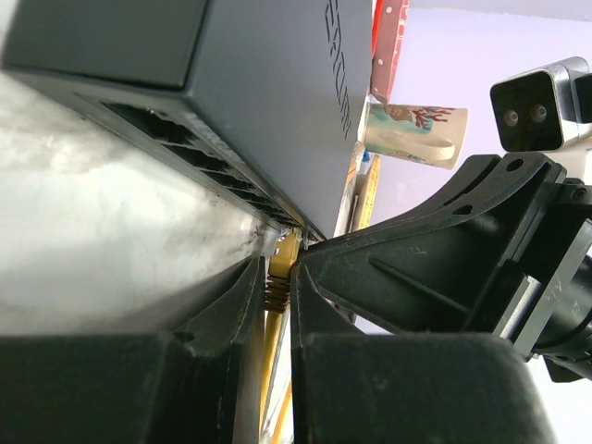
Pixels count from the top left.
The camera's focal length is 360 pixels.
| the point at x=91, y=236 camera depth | 6.2 centimetres |
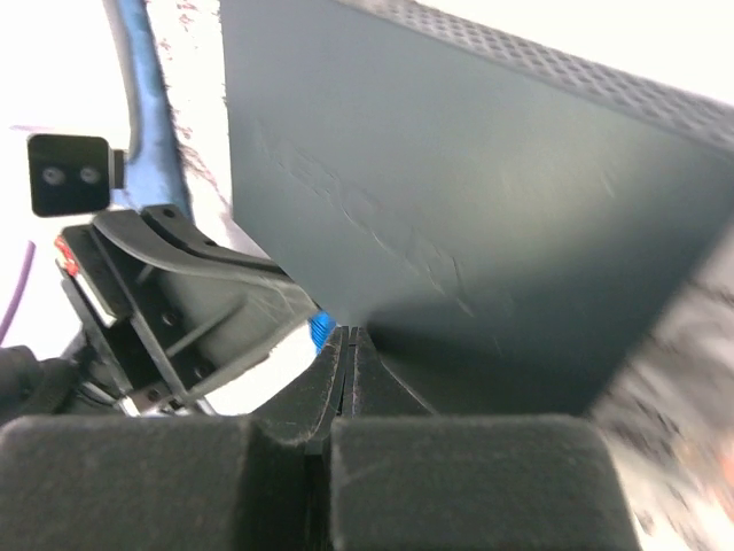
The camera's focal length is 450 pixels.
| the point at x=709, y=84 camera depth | 8.0 centimetres |
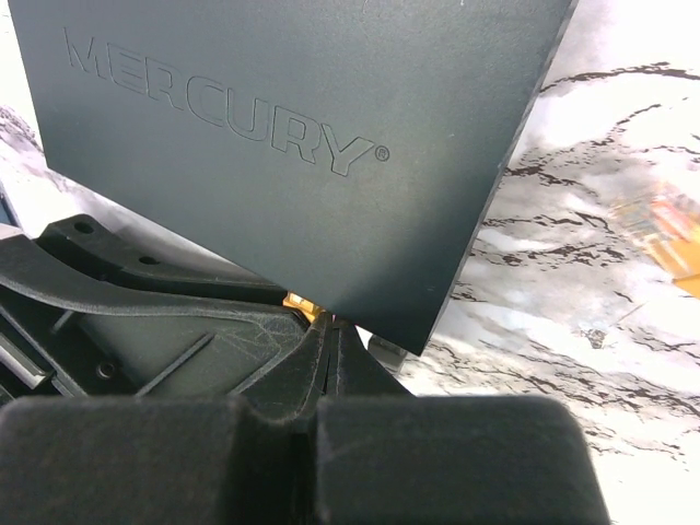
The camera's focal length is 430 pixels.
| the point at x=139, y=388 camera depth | 15.9 centimetres |
